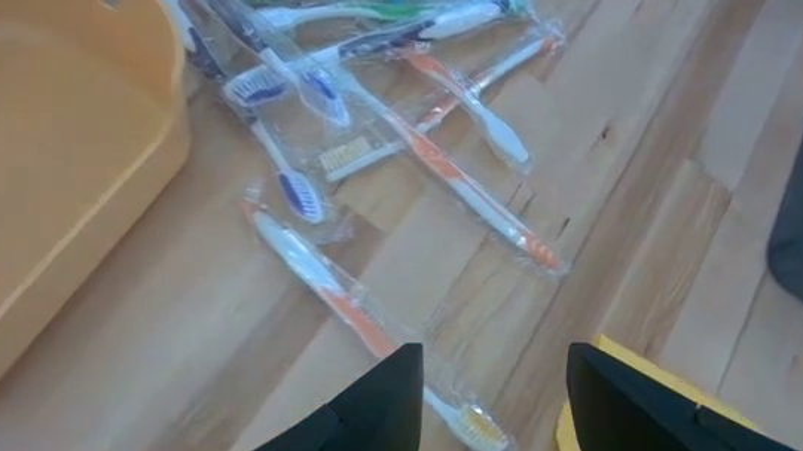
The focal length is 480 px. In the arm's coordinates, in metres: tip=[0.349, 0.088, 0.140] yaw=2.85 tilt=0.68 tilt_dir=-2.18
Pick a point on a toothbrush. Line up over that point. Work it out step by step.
Toothbrush: pixel (507, 146)
Spot straight below the gripper: (411, 390)
Offset right in the image ≈ 0.056 m
Offset up in the image ≈ 0.147 m
Image right, in the arm's axes = (cos(yaw), sin(yaw)) = (cos(2.85), sin(2.85)) = (-0.958, 0.287)
Image up, in the arm's axes = (-sin(yaw), cos(yaw)) = (-0.287, -0.958)
Move = offset right × image right + offset up × image up = 0.056 × (-0.958, 0.287) + 0.147 × (-0.287, -0.958) = (-0.096, -0.125) m
Target = tip + move = (0.349, 0.088) + (-0.096, -0.125) = (0.253, -0.037) m
Length of the move = √((-0.096)² + (-0.125)²) = 0.158 m
Lined up already (within 0.02 m)? 0.158 ≥ 0.02, so no
